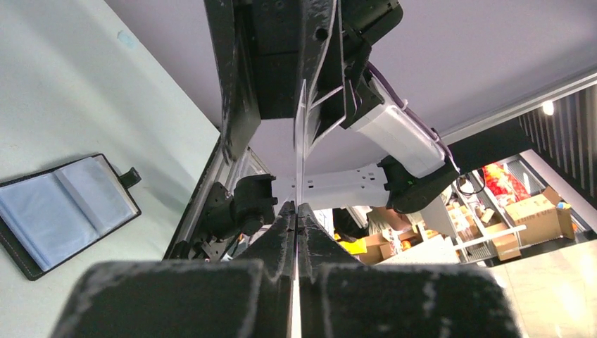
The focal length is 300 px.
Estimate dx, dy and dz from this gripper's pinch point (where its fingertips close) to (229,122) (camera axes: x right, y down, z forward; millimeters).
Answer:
(-42, -48, 37)

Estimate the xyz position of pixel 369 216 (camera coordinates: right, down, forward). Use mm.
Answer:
(371, 255, 1643)

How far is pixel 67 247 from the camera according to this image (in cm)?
34.0

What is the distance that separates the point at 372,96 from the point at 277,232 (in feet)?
0.917

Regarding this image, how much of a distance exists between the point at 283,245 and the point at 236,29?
15.4 centimetres

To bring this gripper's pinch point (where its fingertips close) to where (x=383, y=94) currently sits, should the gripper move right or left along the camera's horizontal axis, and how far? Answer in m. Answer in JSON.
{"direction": "right", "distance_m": 0.103}

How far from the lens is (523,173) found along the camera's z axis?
3946 mm

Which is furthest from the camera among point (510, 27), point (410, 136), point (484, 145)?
point (484, 145)

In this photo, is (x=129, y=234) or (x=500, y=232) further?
(x=500, y=232)

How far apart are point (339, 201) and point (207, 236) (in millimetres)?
245

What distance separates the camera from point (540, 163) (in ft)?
12.989

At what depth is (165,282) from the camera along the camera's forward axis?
0.107ft

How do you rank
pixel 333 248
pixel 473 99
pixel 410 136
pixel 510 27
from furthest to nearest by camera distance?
pixel 473 99 > pixel 510 27 > pixel 410 136 > pixel 333 248

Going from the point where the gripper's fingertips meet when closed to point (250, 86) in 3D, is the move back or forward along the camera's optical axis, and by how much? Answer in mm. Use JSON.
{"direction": "forward", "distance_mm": 72}

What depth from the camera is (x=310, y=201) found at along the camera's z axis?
0.500 metres

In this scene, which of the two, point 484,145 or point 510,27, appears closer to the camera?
point 510,27

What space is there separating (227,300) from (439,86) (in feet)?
2.625

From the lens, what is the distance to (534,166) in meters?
3.932

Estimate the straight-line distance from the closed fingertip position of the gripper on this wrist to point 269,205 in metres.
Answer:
0.352

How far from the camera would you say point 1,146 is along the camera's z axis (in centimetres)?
33.3

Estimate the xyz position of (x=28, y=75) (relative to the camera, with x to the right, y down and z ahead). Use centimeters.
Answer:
(-35.5, -12.2, 39.1)

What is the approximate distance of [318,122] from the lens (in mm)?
212

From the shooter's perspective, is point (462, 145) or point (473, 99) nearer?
point (473, 99)

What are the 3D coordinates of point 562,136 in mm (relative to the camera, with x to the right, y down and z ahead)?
(3088, -383, 3531)

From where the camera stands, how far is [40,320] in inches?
11.86

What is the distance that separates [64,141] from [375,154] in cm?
69.0

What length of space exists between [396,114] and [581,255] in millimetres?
3701
